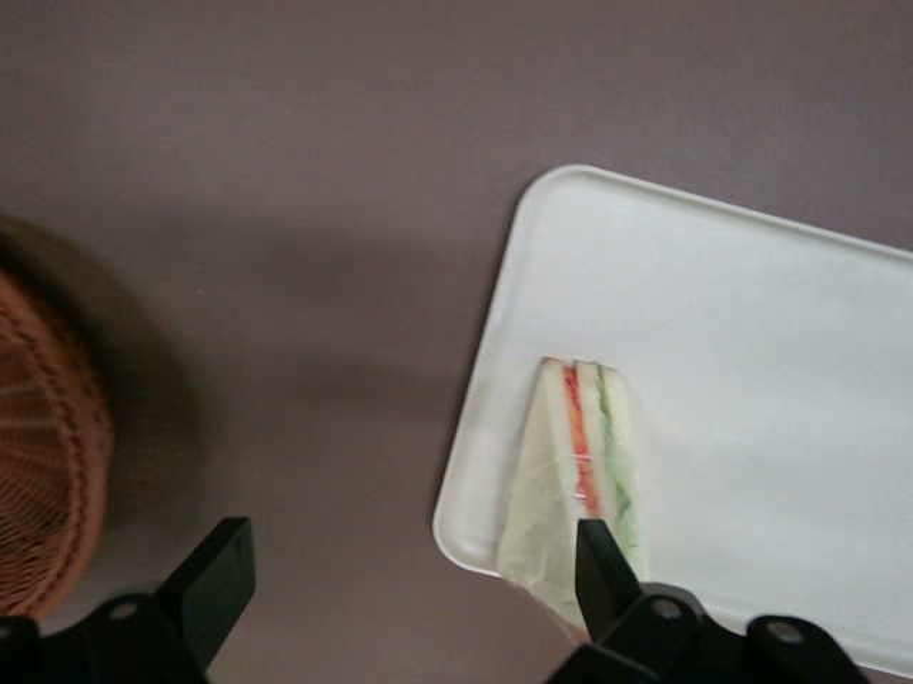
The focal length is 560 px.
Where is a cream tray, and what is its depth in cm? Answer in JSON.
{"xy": [769, 369], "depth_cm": 33.6}
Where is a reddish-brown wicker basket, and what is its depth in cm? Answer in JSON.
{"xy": [43, 470], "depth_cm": 35.9}
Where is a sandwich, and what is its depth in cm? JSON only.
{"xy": [584, 455], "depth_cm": 31.3}
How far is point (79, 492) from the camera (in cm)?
31.2
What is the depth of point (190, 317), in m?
0.35
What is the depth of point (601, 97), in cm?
30.4
